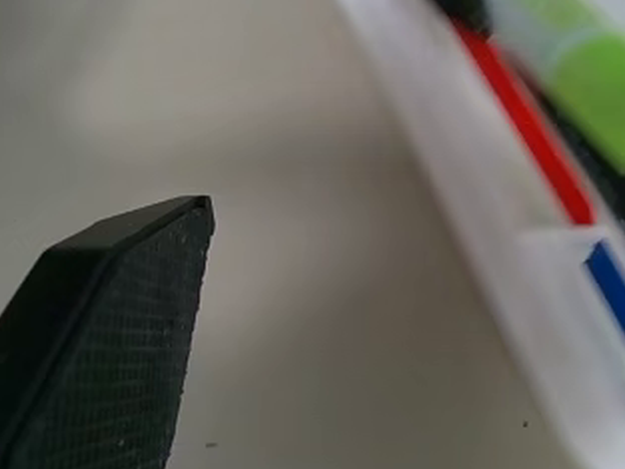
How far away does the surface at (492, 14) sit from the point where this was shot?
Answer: 8.3in, roughly.
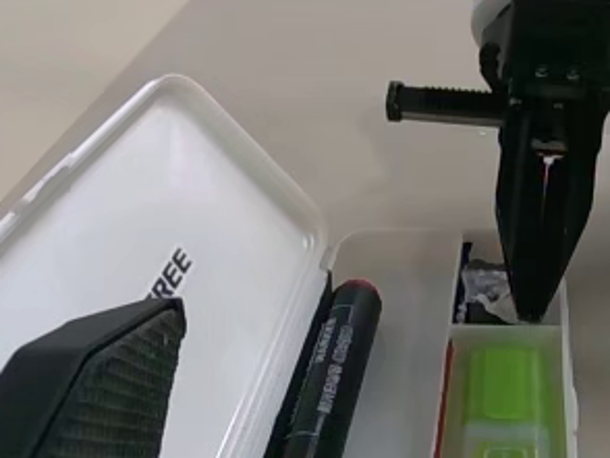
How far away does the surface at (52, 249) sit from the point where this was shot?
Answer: 8.4in, roughly.
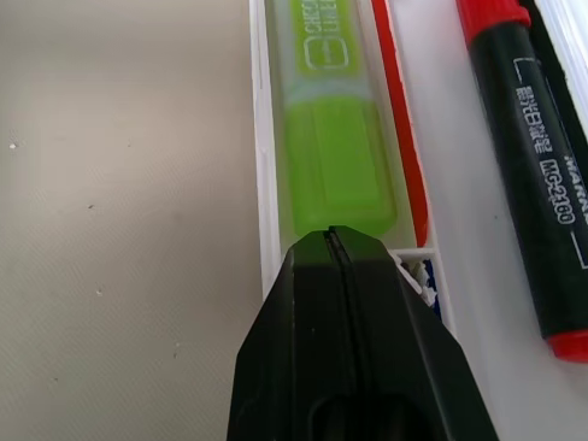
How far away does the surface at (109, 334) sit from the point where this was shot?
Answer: 4.5in, roughly.
